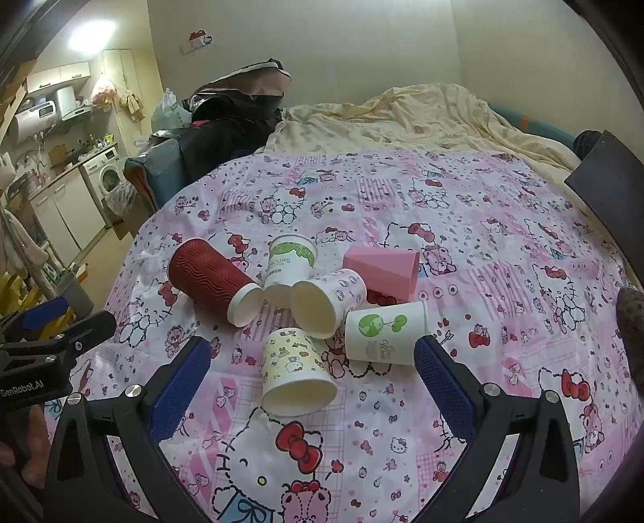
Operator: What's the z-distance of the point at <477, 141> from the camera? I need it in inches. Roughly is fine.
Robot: 31
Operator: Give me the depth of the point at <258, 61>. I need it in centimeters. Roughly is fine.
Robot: 111
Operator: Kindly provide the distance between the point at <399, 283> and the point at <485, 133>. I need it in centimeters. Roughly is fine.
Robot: 115
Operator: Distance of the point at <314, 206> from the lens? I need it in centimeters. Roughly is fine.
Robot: 52
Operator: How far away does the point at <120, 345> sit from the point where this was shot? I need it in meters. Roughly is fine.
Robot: 0.27
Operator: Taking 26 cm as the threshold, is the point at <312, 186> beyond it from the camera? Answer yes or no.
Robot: yes
